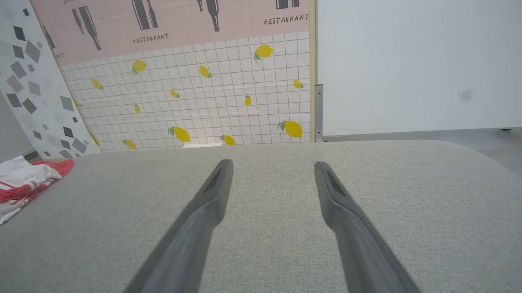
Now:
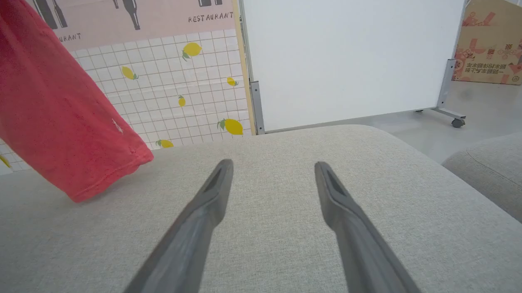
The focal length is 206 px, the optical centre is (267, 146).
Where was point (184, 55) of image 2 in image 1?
[256, 57]
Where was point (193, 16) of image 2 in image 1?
[269, 18]
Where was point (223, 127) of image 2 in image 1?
[282, 128]
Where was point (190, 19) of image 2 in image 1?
[266, 21]
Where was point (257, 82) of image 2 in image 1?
[321, 85]
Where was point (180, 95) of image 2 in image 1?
[247, 95]
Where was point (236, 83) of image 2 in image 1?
[302, 85]
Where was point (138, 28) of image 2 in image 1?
[217, 30]
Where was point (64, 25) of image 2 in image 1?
[155, 25]
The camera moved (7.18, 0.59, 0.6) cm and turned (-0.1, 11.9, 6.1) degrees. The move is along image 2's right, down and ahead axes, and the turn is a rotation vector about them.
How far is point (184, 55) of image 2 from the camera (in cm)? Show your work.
In image 1: (256, 57)
Lens distortion: small
With the camera's turn undone = (256, 57) rotated by (0.1, -11.9, -6.1) degrees = (202, 57)
Disparity in x = 202 − 184 = 18 px
Pixels from centre = 202 − 267 = -65 px
Depth = (focal length × move right − pixels from centre × move ahead) ÷ disparity = (206 × 7.18 − (-65) × 0.6) ÷ 18 = (1479.08 − (-39)) ÷ 18 = 1518.08 ÷ 18 = 84.3 cm
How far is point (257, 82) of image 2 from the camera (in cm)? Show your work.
In image 1: (321, 85)
Lens distortion: small
With the camera's turn undone = (321, 85) rotated by (0.1, -11.9, -6.1) degrees = (271, 83)
Disparity in x = 271 − 257 = 14 px
Pixels from centre = 271 − 267 = 4 px
Depth = (focal length × move right − pixels from centre × move ahead) ÷ disparity = (206 × 7.18 − 4 × 0.6) ÷ 14 = (1479.08 − 2.4) ÷ 14 = 1476.68 ÷ 14 = 105.5 cm
